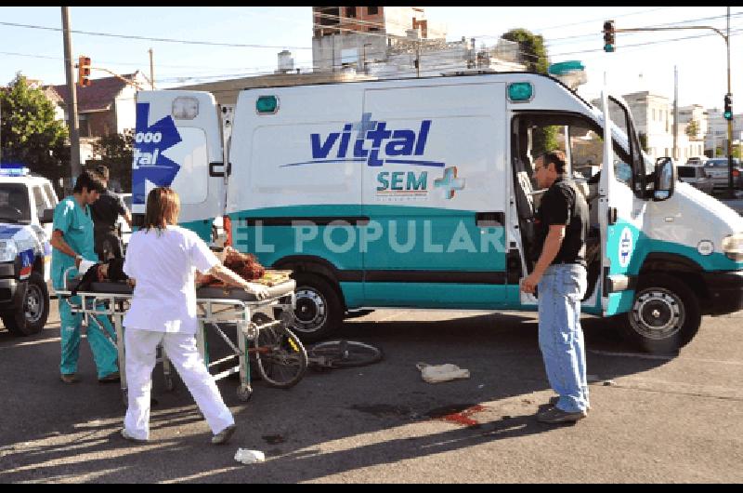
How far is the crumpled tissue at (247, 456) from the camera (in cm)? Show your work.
Edge pixels: (234, 456), (265, 458)
Real size: about 20.2 cm
Size in pixels = sqrt((265 - 234)^2 + (458 - 456)^2) = 31 px
Focal length: about 750 px
Distance from the camera = focal length * real size / size in pixels = 750 * 20.2 / 31 = 488.7 cm
